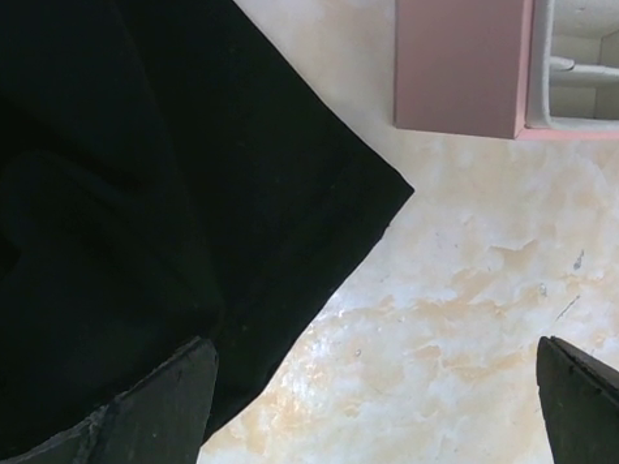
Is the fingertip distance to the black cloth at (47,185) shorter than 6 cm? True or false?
false
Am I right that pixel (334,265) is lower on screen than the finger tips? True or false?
false
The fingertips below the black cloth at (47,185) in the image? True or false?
true
